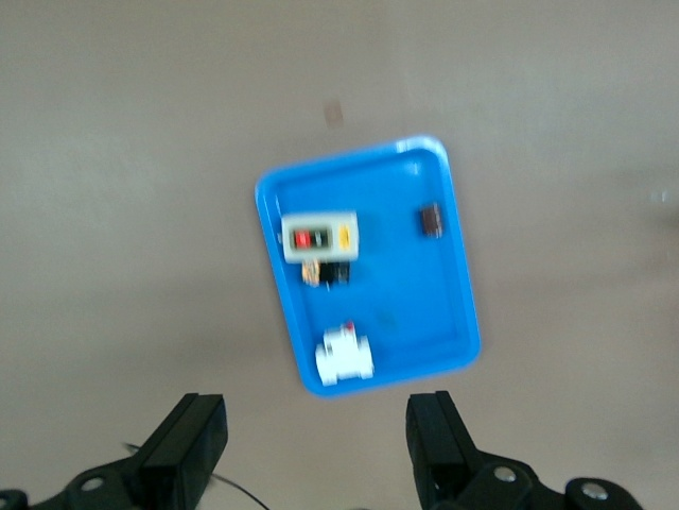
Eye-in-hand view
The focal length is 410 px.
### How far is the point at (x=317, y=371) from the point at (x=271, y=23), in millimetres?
Roughly 482mm

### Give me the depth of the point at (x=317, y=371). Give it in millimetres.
Roughly 599mm

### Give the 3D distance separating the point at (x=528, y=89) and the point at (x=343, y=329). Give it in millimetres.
Roughly 420mm

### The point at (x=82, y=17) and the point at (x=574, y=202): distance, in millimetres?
Roughly 717mm

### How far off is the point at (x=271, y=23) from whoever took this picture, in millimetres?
Roughly 542mm

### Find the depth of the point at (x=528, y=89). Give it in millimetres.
Roughly 558mm

